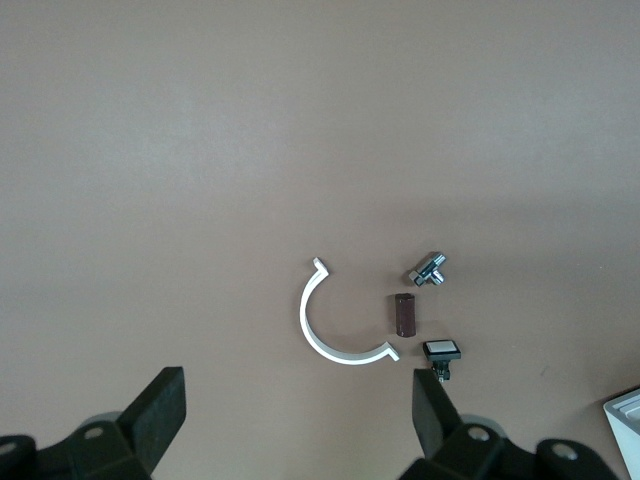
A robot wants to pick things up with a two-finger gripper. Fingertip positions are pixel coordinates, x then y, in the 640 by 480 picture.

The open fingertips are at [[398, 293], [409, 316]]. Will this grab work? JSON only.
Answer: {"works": false, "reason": "finger_hits_object"}

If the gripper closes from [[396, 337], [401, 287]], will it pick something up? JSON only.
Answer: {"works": true}

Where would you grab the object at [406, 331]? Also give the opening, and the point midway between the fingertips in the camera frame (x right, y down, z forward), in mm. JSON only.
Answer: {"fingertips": [[389, 314], [419, 312]], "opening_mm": 46, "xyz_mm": [124, 106, 595]}

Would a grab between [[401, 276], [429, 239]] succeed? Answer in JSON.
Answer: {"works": false, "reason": "slips"}

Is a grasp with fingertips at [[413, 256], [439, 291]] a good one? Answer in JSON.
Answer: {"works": true}

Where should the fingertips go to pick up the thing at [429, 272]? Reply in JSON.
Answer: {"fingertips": [[418, 256], [441, 286]]}

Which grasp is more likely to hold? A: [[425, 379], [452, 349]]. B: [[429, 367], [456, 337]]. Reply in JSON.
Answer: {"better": "B", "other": "finger_hits_object"}

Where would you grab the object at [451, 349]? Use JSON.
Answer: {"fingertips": [[424, 363], [461, 342]]}

